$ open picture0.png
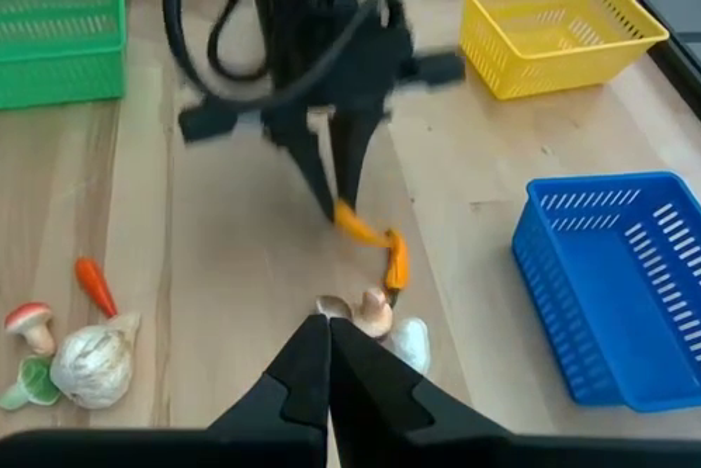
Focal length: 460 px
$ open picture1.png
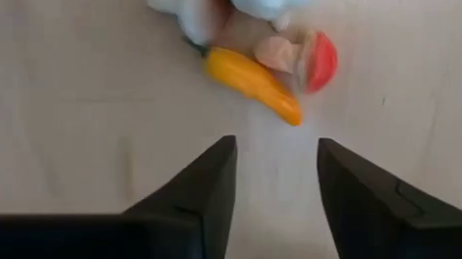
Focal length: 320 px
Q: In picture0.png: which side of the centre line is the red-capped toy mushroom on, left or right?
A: left
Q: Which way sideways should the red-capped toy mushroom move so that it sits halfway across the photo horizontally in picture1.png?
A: left
